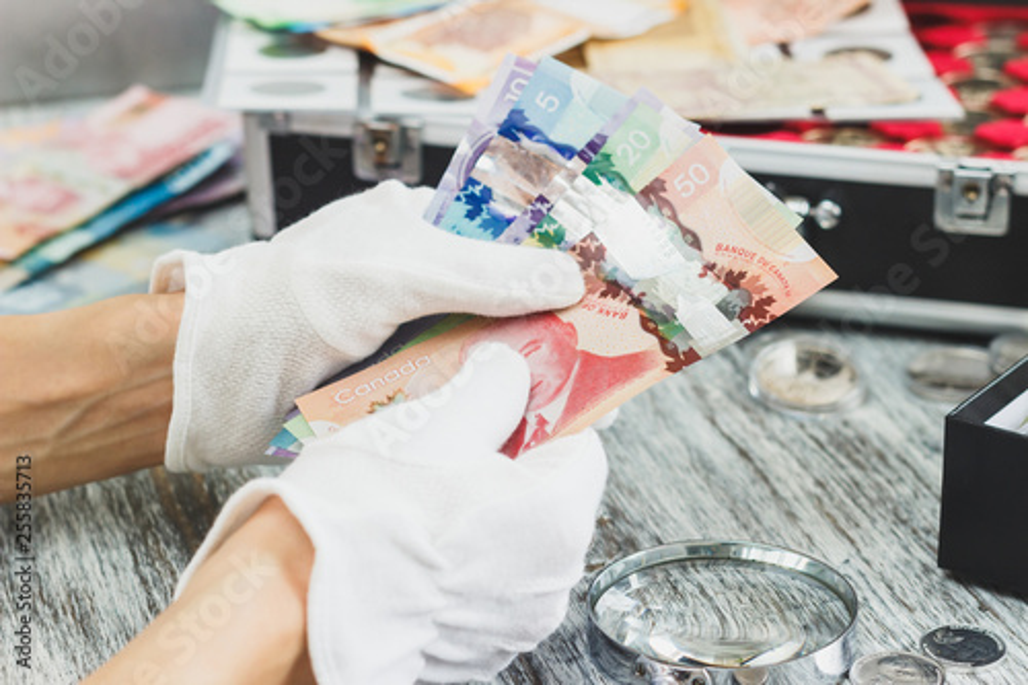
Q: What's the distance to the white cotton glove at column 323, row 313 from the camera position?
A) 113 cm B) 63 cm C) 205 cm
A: B) 63 cm
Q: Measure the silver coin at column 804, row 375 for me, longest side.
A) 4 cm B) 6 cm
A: A) 4 cm
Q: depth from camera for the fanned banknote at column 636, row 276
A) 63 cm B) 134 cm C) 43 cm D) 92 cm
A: A) 63 cm
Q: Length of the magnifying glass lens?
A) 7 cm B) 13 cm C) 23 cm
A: A) 7 cm
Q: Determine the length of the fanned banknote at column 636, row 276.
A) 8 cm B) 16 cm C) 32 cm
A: B) 16 cm
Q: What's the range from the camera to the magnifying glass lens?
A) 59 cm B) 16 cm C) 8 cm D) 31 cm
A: A) 59 cm
